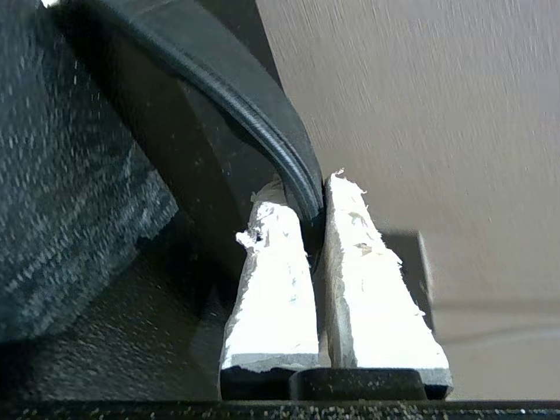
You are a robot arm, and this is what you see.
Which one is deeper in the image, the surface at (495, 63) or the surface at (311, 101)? The surface at (311, 101)
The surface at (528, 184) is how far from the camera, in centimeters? Around 31.3 cm
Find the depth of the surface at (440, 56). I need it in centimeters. Around 27.0 cm
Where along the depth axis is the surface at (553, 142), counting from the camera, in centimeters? Around 28.3 cm
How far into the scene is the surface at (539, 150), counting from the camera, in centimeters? Around 29.1 cm
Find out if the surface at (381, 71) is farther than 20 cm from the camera Yes
